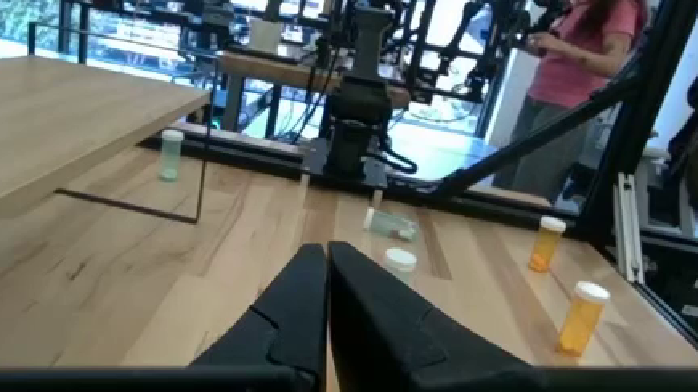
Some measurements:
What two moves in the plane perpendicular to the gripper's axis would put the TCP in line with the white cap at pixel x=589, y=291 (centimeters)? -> 25.8 cm to the right / 19.0 cm down
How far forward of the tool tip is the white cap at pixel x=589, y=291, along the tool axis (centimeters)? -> 28.7 cm
